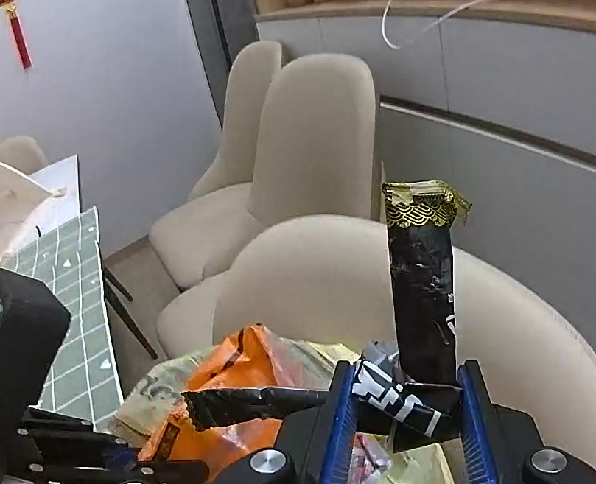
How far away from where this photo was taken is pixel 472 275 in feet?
0.822

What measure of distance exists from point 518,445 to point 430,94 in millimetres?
810

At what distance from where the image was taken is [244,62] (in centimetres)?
134.6

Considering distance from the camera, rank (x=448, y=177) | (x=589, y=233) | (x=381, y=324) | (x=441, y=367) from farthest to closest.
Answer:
(x=448, y=177) → (x=589, y=233) → (x=381, y=324) → (x=441, y=367)

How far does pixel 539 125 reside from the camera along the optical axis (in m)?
0.596

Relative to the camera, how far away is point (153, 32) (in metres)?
1.984

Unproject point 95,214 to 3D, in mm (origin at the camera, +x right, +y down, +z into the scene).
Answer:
(-386, -53, 799)

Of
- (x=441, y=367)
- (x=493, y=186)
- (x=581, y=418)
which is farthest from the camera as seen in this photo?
(x=493, y=186)

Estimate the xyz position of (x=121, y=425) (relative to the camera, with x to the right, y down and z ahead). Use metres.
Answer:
(-0.132, 0.125, 0.289)

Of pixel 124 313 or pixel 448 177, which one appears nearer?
pixel 448 177

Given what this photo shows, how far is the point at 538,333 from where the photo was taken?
0.687 feet

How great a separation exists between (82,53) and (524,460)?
2.310 m

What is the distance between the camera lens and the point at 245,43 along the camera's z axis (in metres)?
1.575

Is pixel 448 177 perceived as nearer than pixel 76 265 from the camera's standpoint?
No

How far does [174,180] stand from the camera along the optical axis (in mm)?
2345

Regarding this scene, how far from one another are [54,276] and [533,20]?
80.2cm

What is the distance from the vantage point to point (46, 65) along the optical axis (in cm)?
181.1

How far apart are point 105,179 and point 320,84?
5.500 feet

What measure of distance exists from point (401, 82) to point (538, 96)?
0.334 metres

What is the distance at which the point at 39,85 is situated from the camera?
72.06 inches

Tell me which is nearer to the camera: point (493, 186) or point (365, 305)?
point (365, 305)

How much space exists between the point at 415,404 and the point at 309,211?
890mm

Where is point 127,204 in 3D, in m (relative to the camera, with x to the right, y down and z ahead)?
(-0.908, -0.199, 2.276)
